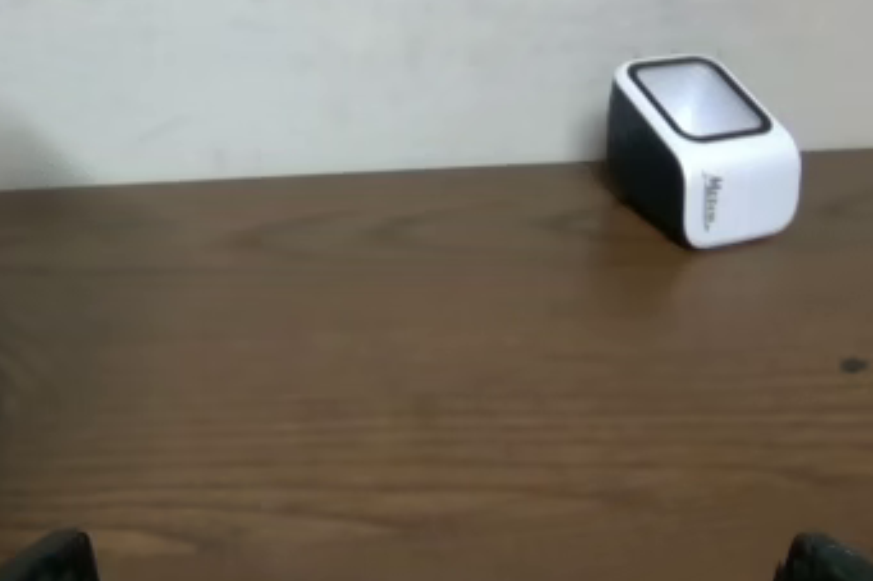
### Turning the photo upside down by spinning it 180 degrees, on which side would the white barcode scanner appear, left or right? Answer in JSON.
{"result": "left"}

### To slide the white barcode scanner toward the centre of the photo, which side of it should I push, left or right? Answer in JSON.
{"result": "right"}

